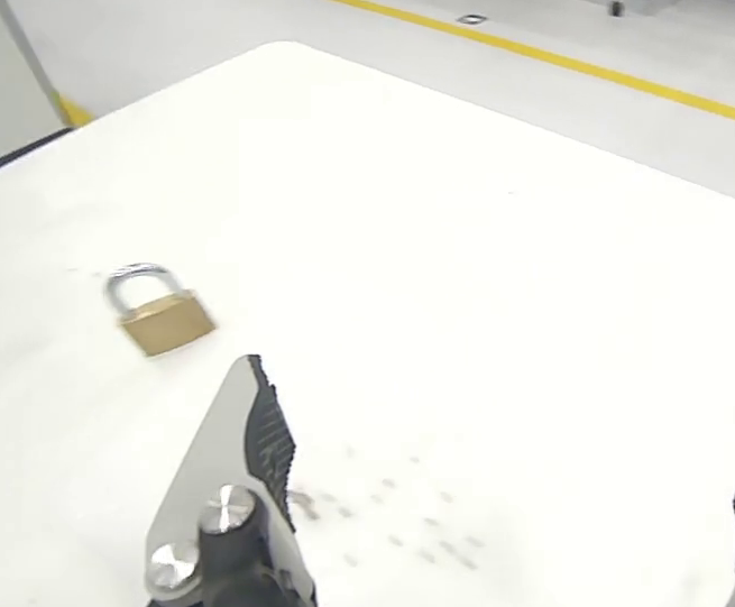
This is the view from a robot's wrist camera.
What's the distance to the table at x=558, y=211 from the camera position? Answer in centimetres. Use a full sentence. The camera sees the table at x=558, y=211 at a depth of 38.6 cm.
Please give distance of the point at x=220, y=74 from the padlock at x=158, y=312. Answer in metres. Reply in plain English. Straight-line distance, the point at x=220, y=74 to the padlock at x=158, y=312: 0.400 m.
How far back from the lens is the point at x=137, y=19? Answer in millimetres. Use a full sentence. The distance between the lens and the point at x=137, y=19 is 3197 mm.
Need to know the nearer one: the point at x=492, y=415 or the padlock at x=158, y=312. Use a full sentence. Measured from the camera, the closer of the point at x=492, y=415 and the padlock at x=158, y=312 is the point at x=492, y=415.
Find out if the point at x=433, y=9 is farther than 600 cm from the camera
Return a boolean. False
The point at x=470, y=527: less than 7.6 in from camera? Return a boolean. False
